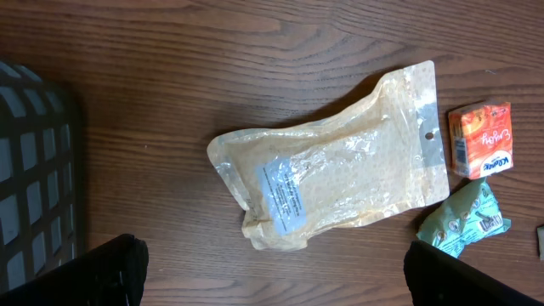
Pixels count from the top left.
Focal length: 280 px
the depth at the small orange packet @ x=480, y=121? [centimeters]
Somewhere near 28.0 cm.
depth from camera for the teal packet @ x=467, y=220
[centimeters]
Depth: 29.7 cm.
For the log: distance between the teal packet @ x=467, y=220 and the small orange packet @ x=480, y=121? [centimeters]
Looks like 10.7 cm.
